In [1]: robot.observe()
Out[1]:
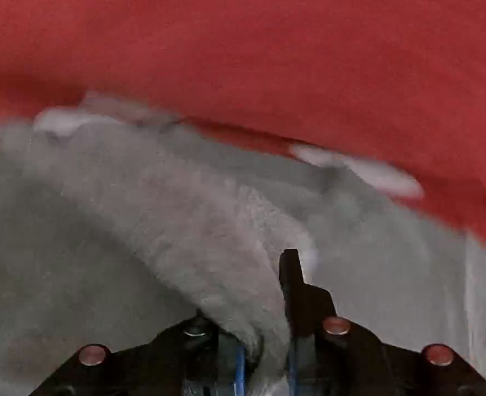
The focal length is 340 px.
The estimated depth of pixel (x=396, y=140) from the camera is 25.6 cm.
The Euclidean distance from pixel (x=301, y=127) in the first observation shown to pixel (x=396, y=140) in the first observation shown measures 8.2 cm.
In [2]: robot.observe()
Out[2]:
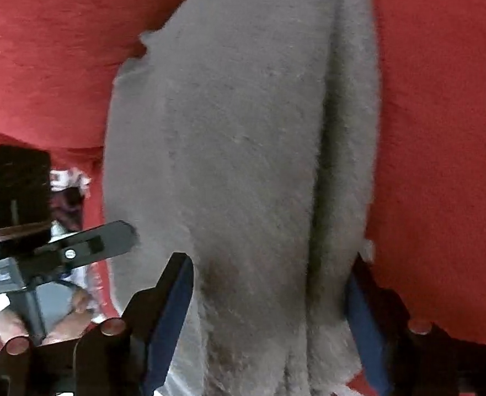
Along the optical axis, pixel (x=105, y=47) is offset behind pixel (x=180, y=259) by 13.0 cm.
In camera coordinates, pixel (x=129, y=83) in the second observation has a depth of 25.8 cm.
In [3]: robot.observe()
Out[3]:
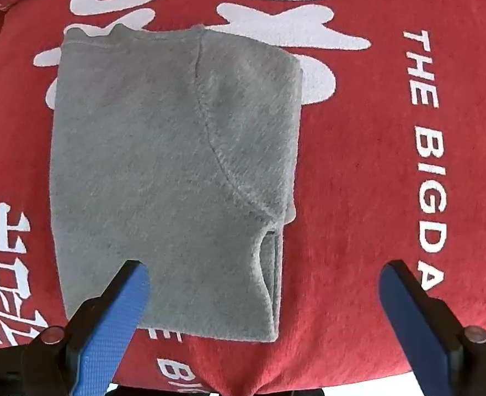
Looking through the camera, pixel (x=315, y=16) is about 33.6 cm away.
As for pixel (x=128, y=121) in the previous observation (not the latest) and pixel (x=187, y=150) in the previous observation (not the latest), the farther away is pixel (x=128, y=121) in the previous observation (not the latest).
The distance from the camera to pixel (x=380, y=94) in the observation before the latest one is 10.6 cm.
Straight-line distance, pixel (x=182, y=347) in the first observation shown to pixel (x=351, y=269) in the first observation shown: 19.5 cm.
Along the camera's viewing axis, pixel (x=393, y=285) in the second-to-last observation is 10.9 cm out.
